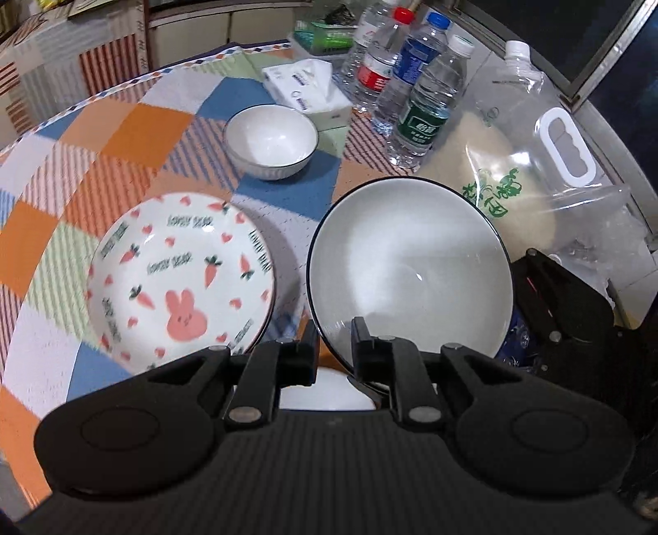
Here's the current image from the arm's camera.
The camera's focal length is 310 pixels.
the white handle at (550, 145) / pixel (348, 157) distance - 291 mm
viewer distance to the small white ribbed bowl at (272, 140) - 403 mm
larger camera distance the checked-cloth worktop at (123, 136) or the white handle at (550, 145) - The checked-cloth worktop
